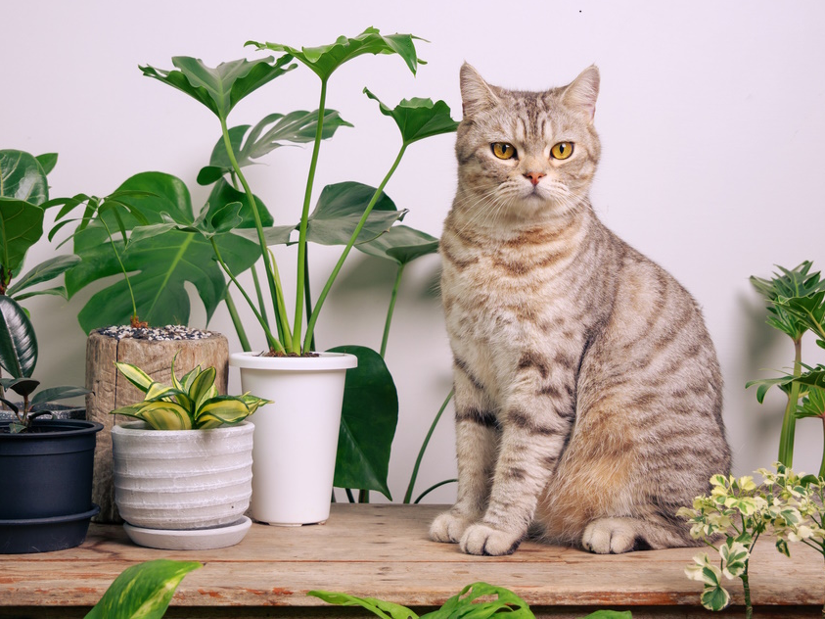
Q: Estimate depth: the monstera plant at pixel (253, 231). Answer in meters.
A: 0.96
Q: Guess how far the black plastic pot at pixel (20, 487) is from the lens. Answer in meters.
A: 0.77
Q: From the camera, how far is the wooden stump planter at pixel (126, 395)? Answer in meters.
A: 0.86
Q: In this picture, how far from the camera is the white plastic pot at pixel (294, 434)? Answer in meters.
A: 0.87
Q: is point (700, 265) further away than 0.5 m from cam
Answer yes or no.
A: Yes.
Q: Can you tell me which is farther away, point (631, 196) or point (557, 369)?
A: point (631, 196)
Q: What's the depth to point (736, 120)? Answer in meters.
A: 1.09
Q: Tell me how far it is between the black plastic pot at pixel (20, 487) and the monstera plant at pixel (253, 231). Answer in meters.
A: 0.30
